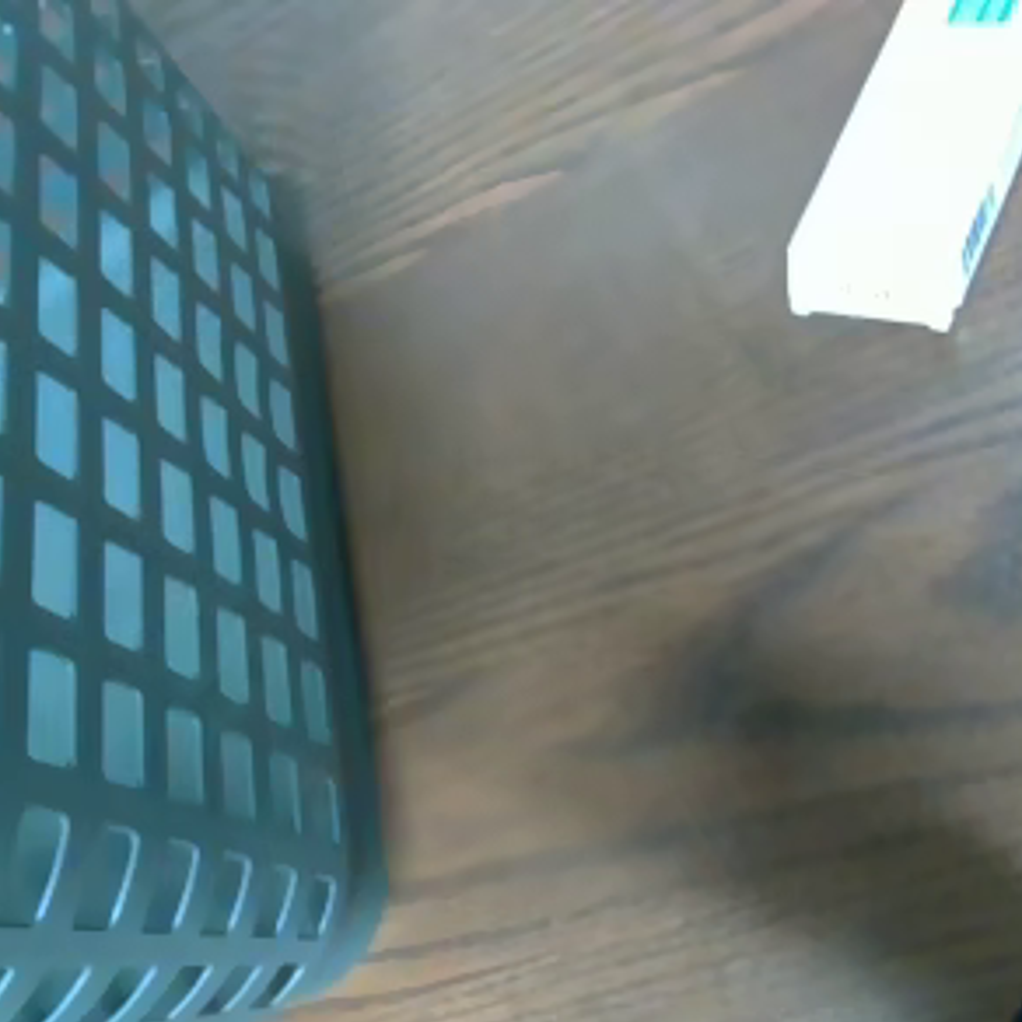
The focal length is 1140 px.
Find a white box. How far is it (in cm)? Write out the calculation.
Position in the image: (901, 222)
Endpoints: (851, 118), (1006, 185)
Apparent span = √((1006 − 851)² + (185 − 118)²) = 169 px
True span ≈ 5.1 cm
Depth = focal length × true span ÷ apparent span = 1140 × 5.1 ÷ 169 = 34.4 cm
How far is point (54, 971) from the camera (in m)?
0.228
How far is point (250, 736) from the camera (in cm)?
30.0
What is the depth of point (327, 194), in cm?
48.5
